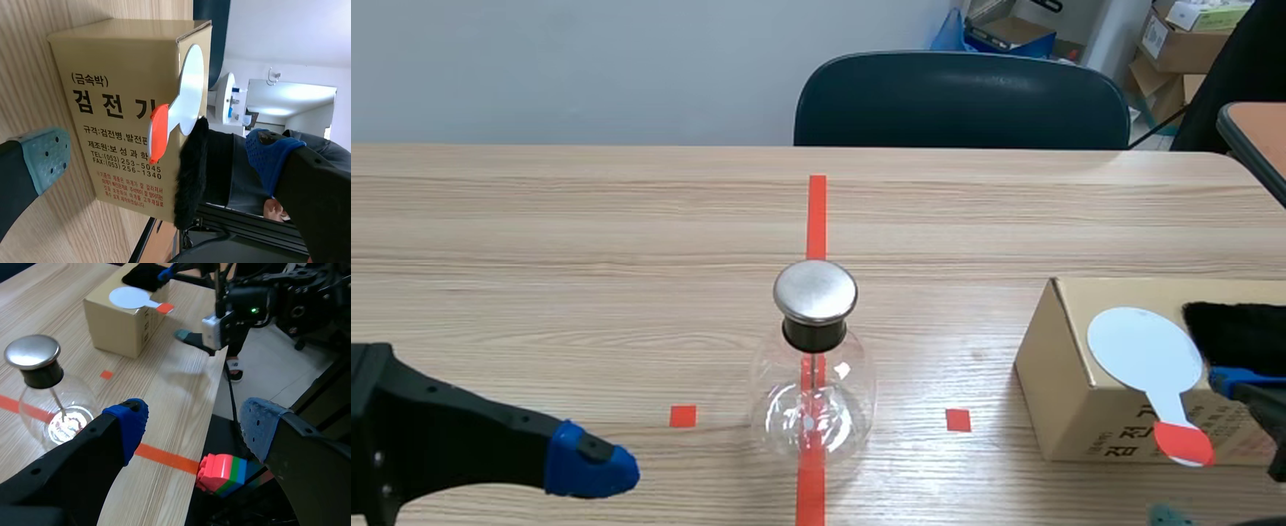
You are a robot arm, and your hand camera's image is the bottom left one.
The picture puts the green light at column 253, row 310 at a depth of 297 mm.
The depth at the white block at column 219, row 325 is 266 mm.
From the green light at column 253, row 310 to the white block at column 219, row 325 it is 69 mm.
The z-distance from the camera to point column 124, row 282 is 401 mm.
